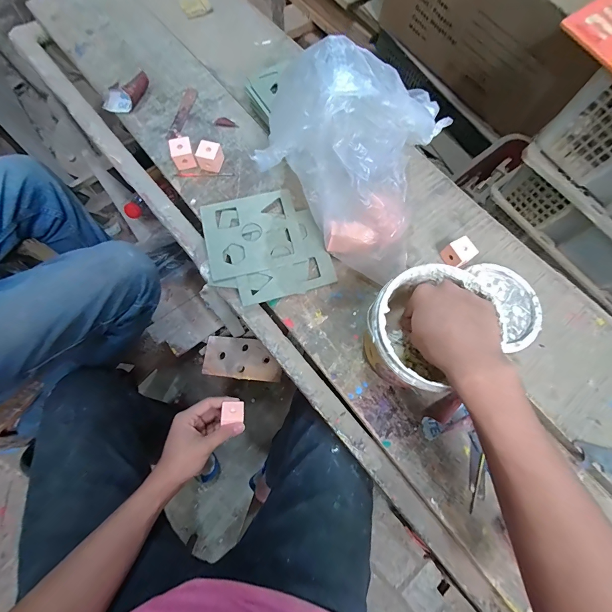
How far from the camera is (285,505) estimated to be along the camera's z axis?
42.4 cm

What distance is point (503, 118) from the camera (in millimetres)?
956

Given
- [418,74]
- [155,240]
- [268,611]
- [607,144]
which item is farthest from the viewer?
[418,74]

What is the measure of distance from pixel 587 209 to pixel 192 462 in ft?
2.49

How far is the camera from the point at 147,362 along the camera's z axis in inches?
33.56

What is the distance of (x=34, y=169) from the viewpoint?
61.8 centimetres

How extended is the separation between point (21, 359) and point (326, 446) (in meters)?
0.43

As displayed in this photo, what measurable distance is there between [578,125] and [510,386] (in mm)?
518

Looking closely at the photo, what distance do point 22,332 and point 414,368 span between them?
19.55 inches

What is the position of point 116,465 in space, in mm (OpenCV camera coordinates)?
(-259, 217, 434)

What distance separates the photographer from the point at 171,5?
25.13 inches

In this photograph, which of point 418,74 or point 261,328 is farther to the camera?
point 418,74

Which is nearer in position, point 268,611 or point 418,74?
point 268,611

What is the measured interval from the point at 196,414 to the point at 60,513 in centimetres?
19.1

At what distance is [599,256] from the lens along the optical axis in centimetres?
60.9

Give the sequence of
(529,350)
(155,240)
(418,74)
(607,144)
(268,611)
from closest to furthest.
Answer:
1. (268,611)
2. (529,350)
3. (607,144)
4. (155,240)
5. (418,74)

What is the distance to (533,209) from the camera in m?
0.64

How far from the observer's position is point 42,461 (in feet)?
1.35

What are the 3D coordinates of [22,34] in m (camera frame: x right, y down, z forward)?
(-0.552, -0.528, 0.620)

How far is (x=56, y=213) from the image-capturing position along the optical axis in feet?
2.22

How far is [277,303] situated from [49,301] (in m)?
0.30

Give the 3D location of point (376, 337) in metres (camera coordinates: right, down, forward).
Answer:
(0.070, 0.031, 0.313)

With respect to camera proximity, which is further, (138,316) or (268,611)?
(138,316)
